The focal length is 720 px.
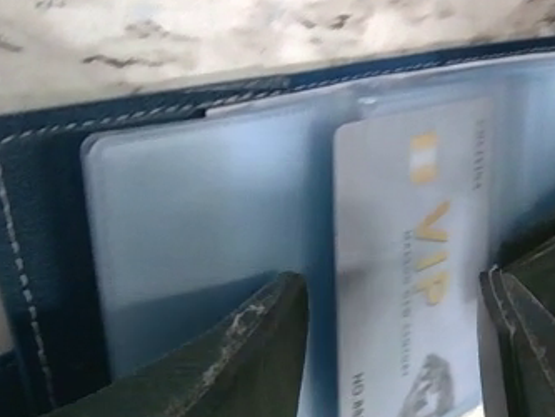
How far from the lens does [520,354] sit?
0.093 m

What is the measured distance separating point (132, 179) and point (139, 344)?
0.032m

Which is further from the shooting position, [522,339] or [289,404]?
[289,404]

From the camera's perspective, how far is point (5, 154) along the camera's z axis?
13.0cm

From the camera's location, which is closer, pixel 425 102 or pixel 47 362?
pixel 47 362

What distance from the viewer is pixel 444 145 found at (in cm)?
16.9

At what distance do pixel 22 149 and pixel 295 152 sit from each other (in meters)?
0.051

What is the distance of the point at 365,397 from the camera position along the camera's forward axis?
17.3 cm

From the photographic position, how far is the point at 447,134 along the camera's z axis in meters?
0.169

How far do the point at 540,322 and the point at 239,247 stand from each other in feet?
0.220

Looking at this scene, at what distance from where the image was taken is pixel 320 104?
0.155 metres

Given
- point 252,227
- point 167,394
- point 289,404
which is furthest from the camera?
point 252,227

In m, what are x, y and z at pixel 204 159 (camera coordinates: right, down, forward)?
(-0.013, -0.009, 0.144)

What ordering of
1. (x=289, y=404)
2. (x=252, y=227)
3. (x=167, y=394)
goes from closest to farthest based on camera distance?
1. (x=167, y=394)
2. (x=289, y=404)
3. (x=252, y=227)

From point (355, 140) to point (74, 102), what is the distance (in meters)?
0.056

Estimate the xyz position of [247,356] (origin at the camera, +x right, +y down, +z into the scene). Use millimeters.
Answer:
(-3, 20, 100)

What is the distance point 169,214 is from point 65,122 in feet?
0.080

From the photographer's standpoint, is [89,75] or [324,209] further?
[324,209]

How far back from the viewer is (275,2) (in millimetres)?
149

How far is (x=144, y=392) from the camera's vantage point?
8.9cm

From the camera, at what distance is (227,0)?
0.144 metres

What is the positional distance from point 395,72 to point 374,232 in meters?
0.038

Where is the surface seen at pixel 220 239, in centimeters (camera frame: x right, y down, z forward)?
(-1.0, 0.6, 15.0)
